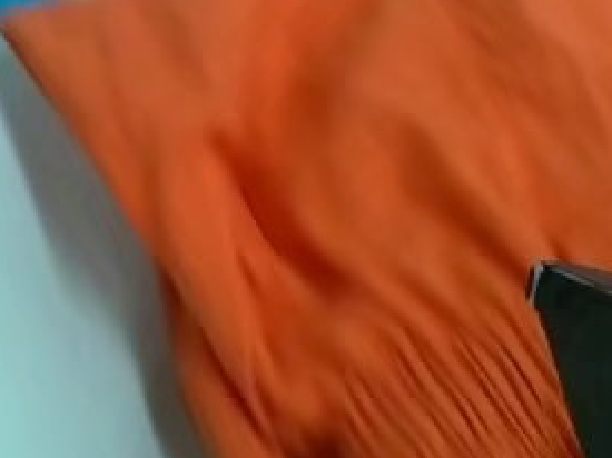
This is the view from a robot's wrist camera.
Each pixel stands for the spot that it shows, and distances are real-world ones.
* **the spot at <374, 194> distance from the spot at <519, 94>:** 55 mm.
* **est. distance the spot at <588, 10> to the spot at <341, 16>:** 70 mm.
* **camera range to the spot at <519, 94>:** 214 mm.
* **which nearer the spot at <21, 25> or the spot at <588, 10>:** The spot at <21, 25>.
